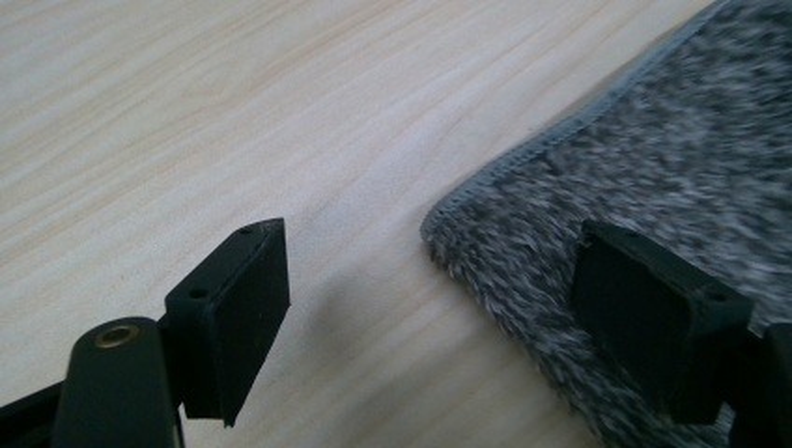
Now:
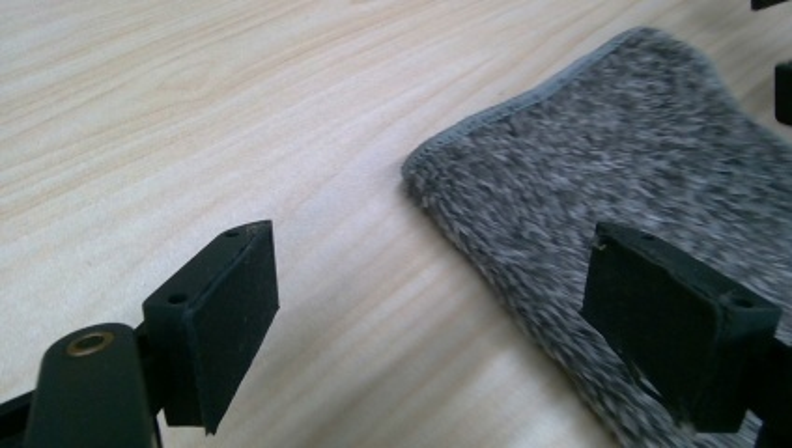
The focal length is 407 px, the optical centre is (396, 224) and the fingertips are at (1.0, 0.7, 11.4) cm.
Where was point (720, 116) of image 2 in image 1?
out of view
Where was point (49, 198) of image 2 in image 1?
[90, 213]
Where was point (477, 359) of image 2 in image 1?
[489, 390]
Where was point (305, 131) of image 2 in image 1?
[326, 131]
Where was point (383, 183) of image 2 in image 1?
[408, 187]
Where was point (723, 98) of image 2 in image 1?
out of view
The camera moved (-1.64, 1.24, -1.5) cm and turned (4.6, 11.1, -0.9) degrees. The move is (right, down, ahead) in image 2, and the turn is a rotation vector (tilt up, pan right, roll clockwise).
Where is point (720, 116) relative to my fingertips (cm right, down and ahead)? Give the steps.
Match in image 1: out of view, so can't triangulate
Estimated depth ≈ 16.7 cm
Right of the camera ≈ 13.5 cm
Down from the camera ≈ -4.5 cm
From the fingertips = (right, down, depth) − fingertips = (13.5, -4.5, 16.7) − (1.0, 0.7, 11.4) = (12.5, -5.2, 5.3) cm
Would closing now pinch that exact spot? no
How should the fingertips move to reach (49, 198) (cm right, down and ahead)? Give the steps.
Match in image 1: (90, 213)
Lens distortion: small
With the camera's turn undone = (90, 213) rotated by (-4.6, -11.1, 0.9) degrees = (-57, 240)
Parallax in x = -57 − 49 = -106 px
Pixels from centre = -57 − 396 = -453 px
Depth = (focal length × move right − pixels from centre × move ahead) / parallax = (407 × (-1.64) − (-453) × (-1.5)) / (-106) = (-667.48 − 679.5) / (-106) = -1346.98 / (-106) = 12.7 cm
Right of the camera ≈ -11.0 cm
Down from the camera ≈ -0.8 cm
From the fingertips = (right, down, depth) − fingertips = (-11.0, -0.8, 12.7) − (1.0, 0.7, 11.4) = (-12.0, -1.5, 1.3) cm
Would closing now pinch that exact spot? no
